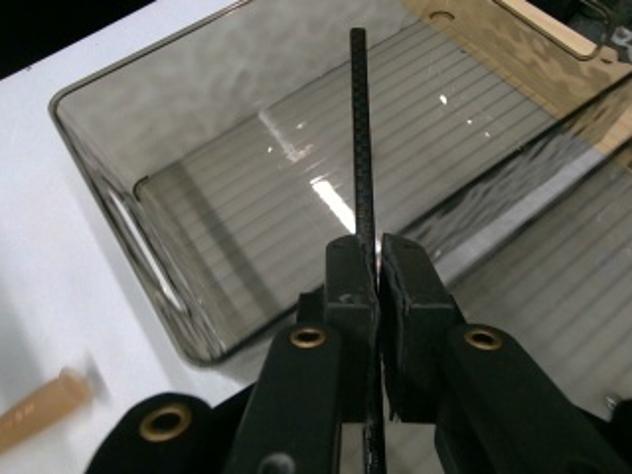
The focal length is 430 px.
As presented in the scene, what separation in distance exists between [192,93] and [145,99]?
27 mm

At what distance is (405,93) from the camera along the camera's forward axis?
27.9cm

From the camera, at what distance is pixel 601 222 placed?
228 mm

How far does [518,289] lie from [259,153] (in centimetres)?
16.9

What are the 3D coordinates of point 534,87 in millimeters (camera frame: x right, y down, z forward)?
(140, -96, 271)

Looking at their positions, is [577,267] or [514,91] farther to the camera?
[514,91]

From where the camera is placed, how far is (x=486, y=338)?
0.07 m

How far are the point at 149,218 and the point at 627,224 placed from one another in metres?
0.27

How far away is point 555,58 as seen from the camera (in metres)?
0.26

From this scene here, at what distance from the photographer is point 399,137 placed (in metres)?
0.27

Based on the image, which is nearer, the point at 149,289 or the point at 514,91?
the point at 149,289

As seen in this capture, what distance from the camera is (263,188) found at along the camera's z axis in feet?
0.85

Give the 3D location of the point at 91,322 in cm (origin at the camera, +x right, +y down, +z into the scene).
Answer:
(-12.2, 4.7, 23.6)

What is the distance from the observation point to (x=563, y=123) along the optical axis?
171 millimetres

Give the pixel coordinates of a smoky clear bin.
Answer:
[109,198]

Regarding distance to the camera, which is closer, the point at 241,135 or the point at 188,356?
the point at 188,356

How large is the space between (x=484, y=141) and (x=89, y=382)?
0.26m

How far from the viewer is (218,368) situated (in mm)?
143
